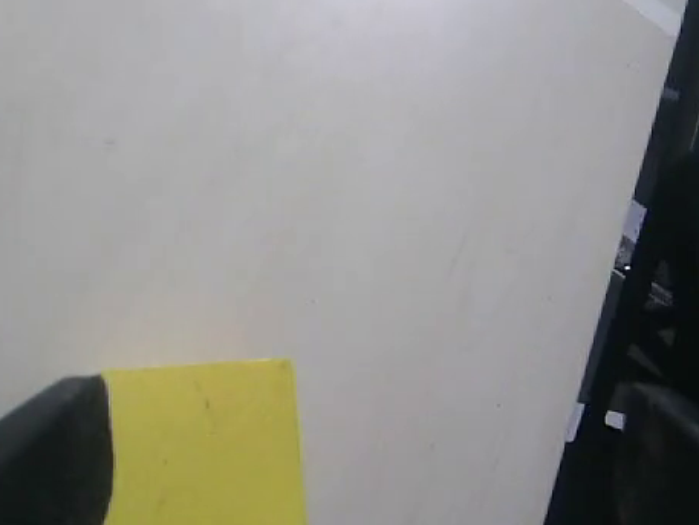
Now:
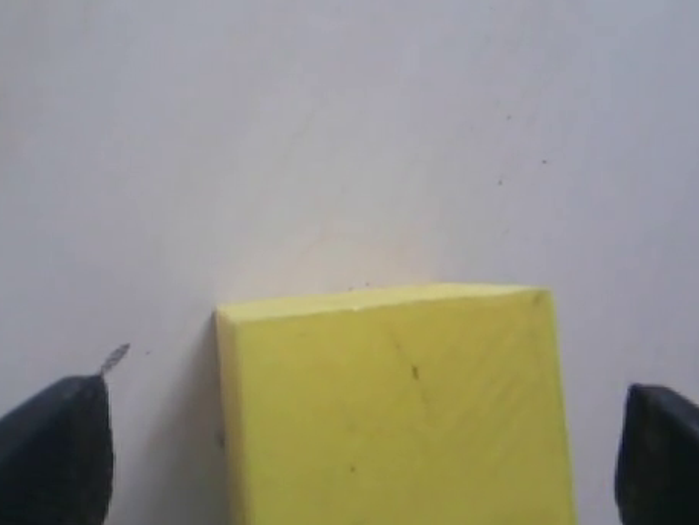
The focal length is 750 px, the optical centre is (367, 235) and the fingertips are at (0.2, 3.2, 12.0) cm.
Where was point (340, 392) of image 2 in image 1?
[161, 414]
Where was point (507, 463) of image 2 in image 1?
[261, 459]
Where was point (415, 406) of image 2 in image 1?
[206, 424]
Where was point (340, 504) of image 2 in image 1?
[157, 482]
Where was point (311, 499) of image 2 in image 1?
[139, 478]
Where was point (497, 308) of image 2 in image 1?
[259, 369]
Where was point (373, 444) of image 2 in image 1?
[179, 446]
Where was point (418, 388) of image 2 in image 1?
[209, 413]
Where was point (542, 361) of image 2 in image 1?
[285, 401]
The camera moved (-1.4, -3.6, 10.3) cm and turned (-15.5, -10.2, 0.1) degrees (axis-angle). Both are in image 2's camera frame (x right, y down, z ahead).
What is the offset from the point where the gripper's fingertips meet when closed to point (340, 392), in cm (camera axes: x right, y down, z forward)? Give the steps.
In image 1: (161, 414)
Lens distortion: small
With the camera's turn undone = (161, 414) rotated by (15.5, 10.2, -0.1) degrees = (304, 205)
Disparity in y = 205 - 392 = -187 px
Pixels from centre = 205 - 235 = -30 px
Depth = (focal length * move down - pixels from centre * move ahead) / disparity = (750 * (-3.6) - (-30) * 10.3) / (-187) = (-2700 - (-309)) / (-187) = -2391 / (-187) = 12.8 cm
Right of the camera = (x - centre x) * depth / focal length = (340 - 367) * 12.8 / 750 = -0.5 cm
Down from the camera = (y - centre y) * depth / focal length = (392 - 235) * 12.8 / 750 = 2.7 cm
Offset = (right, down, depth) - fingertips = (-0.5, 2.7, 12.8) - (0.2, 3.2, 12.0) = (-0.7, -0.5, 0.8) cm
Is that point where the fingertips would close? maybe
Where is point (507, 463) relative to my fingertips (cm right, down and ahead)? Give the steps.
In image 1: (261, 459)
Lens distortion: small
With the camera's turn undone = (261, 459) rotated by (15.5, 10.2, -0.1) degrees = (398, 248)
Disparity in y = 248 - 463 = -215 px
Pixels from centre = 248 - 235 = 13 px
Depth = (focal length * move down - pixels from centre * move ahead) / disparity = (750 * (-3.6) - 13 * 10.3) / (-215) = (-2700 - 133.9) / (-215) = -2833.9 / (-215) = 13.2 cm
Right of the camera = (x - centre x) * depth / focal length = (507 - 367) * 13.2 / 750 = 2.5 cm
Down from the camera = (y - centre y) * depth / focal length = (463 - 235) * 13.2 / 750 = 4.0 cm
Offset = (right, down, depth) - fingertips = (2.5, 4.0, 13.2) - (0.2, 3.2, 12.0) = (2.3, 0.8, 1.2) cm
Is that point where the fingertips would close? maybe
